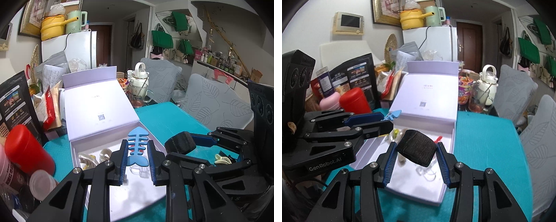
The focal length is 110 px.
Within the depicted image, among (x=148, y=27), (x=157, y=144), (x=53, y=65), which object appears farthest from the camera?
(x=148, y=27)

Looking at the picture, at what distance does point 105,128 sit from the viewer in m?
0.28

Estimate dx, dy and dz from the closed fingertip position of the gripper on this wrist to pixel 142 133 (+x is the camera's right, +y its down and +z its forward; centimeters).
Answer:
(0.7, -1.2, 0.0)

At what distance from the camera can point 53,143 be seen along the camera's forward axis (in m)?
0.26

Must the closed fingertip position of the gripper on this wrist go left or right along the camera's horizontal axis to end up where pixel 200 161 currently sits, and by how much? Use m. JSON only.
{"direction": "right", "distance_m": 0.069}

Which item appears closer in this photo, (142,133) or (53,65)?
(142,133)

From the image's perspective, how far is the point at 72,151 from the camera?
0.716 feet

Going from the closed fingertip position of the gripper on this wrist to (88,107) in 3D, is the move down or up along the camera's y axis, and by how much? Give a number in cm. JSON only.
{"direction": "up", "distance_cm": 6.2}

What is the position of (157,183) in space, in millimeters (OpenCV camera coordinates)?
(16, 51, 64)

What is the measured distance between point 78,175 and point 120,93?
34.2 centimetres

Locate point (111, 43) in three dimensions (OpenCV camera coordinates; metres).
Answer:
(-0.869, -2.486, 2.943)

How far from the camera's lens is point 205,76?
4.122 feet

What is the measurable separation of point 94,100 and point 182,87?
1.87m

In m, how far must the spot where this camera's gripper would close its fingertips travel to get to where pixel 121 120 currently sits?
0.19

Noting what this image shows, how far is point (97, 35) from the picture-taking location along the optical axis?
8.635 ft

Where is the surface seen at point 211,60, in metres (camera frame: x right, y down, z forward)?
(1.139, -0.829, 1.119)

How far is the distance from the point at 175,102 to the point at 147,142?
1.61m

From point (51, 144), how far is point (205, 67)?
6.006 feet

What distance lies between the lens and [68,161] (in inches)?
9.33

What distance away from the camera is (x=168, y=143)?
12.8cm

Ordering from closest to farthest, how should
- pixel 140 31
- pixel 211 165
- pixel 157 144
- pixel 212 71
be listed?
pixel 211 165 → pixel 157 144 → pixel 212 71 → pixel 140 31

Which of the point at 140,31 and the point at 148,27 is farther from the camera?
the point at 140,31

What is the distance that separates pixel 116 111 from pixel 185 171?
0.28m

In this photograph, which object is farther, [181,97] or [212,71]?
[181,97]

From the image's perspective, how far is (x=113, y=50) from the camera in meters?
3.06

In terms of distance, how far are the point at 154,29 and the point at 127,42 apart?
1324 millimetres

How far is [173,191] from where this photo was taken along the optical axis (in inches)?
1.91
